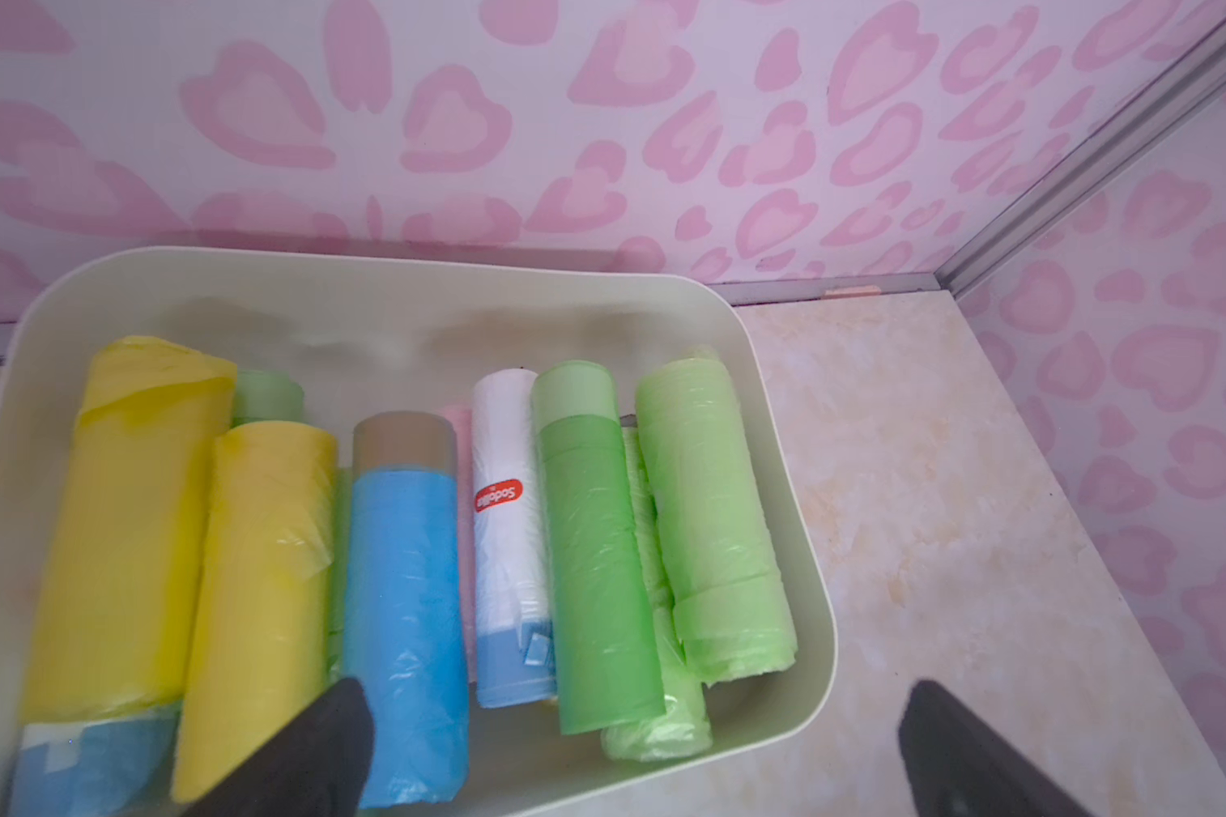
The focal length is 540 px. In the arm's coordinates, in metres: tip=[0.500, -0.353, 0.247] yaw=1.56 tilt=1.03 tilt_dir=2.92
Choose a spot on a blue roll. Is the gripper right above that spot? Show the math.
Blue roll: at (404, 630)
Where the gripper would land: (487, 726)
Error right in the image ≈ -0.046 m
Error up in the image ≈ 0.031 m
Image right, in the arm's axes = (cos(yaw), sin(yaw)) = (cos(1.56), sin(1.56)) = (0.011, 1.000)
Image up, in the arm's axes = (-sin(yaw), cos(yaw)) = (-1.000, 0.011)
Move = error right × image right + error up × image up = -0.046 × (0.011, 1.000) + 0.031 × (-1.000, 0.011) = (-0.032, -0.046) m
Target = tip + move = (0.500, -0.353) + (-0.032, -0.046) = (0.468, -0.399) m
Distance to move = √((-0.032)² + (-0.046)²) = 0.056 m
Lined up (within 0.02 m)? 0.056 ≥ 0.02, so no
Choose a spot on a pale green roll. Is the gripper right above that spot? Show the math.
Pale green roll: at (717, 522)
Where the gripper would land: (487, 726)
Error right in the image ≈ 0.074 m
Error up in the image ≈ 0.071 m
Image right, in the arm's axes = (cos(yaw), sin(yaw)) = (cos(1.56), sin(1.56)) = (0.011, 1.000)
Image up, in the arm's axes = (-sin(yaw), cos(yaw)) = (-1.000, 0.011)
Move = error right × image right + error up × image up = 0.074 × (0.011, 1.000) + 0.071 × (-1.000, 0.011) = (-0.070, 0.075) m
Target = tip + move = (0.500, -0.353) + (-0.070, 0.075) = (0.430, -0.278) m
Distance to move = √((-0.070)² + 0.075²) = 0.103 m
Lined up (within 0.02 m)? 0.103 ≥ 0.02, so no
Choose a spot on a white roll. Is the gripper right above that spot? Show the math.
White roll: at (508, 522)
Where the gripper would land: (487, 726)
Error right in the image ≈ -0.010 m (measured parallel to the ground, though from here the point appears right of the landing spot)
Error up in the image ≈ 0.076 m
Image right, in the arm's axes = (cos(yaw), sin(yaw)) = (cos(1.56), sin(1.56)) = (0.011, 1.000)
Image up, in the arm's axes = (-sin(yaw), cos(yaw)) = (-1.000, 0.011)
Move = error right × image right + error up × image up = -0.010 × (0.011, 1.000) + 0.076 × (-1.000, 0.011) = (-0.076, -0.009) m
Target = tip + move = (0.500, -0.353) + (-0.076, -0.009) = (0.424, -0.362) m
Distance to move = √((-0.076)² + (-0.009)²) = 0.077 m
Lined up (within 0.02 m)? 0.077 ≥ 0.02, so no
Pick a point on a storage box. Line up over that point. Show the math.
Storage box: at (380, 287)
Where the gripper would land: (487, 726)
Error right in the image ≈ -0.092 m
Error up in the image ≈ 0.201 m
Image right, in the arm's axes = (cos(yaw), sin(yaw)) = (cos(1.56), sin(1.56)) = (0.011, 1.000)
Image up, in the arm's axes = (-sin(yaw), cos(yaw)) = (-1.000, 0.011)
Move = error right × image right + error up × image up = -0.092 × (0.011, 1.000) + 0.201 × (-1.000, 0.011) = (-0.202, -0.090) m
Target = tip + move = (0.500, -0.353) + (-0.202, -0.090) = (0.298, -0.443) m
Distance to move = √((-0.202)² + (-0.090)²) = 0.221 m
Already lined up (within 0.02 m)? 0.221 ≥ 0.02, so no
